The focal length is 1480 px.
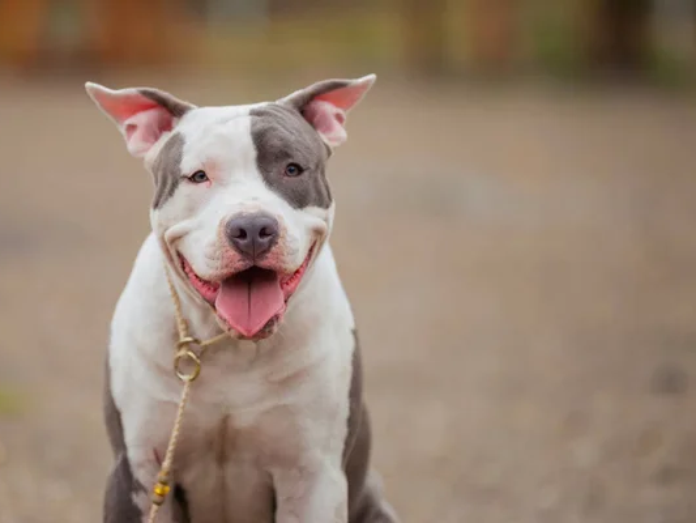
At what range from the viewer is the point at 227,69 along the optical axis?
974 inches

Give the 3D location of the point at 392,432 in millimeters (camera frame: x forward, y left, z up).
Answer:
(7851, -235, -904)

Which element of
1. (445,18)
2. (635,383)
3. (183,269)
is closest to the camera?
(183,269)

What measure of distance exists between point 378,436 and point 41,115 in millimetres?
13740

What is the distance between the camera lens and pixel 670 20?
26586 mm

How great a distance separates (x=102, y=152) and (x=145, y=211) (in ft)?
12.8

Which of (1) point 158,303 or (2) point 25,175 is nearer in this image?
(1) point 158,303

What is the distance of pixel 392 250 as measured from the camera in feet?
41.8

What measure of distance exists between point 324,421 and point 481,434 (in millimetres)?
3731

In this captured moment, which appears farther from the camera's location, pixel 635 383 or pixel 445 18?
pixel 445 18

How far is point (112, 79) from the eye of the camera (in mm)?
21976

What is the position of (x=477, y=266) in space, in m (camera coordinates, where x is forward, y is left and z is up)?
(12.21, -1.07, -0.04)

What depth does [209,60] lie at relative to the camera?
2557 cm

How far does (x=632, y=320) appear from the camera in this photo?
33.4 ft

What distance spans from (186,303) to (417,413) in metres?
4.19

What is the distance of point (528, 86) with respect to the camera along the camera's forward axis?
2324 cm

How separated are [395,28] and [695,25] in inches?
215

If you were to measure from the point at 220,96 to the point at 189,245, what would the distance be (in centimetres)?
1672

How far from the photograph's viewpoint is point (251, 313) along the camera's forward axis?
3.87 metres

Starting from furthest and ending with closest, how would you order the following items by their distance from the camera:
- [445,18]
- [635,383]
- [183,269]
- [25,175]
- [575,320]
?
[445,18]
[25,175]
[575,320]
[635,383]
[183,269]

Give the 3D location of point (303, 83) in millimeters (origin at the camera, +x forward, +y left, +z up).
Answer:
(22572, 677, 2719)

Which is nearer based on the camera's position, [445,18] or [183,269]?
[183,269]

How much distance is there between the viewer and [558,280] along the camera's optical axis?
1154cm
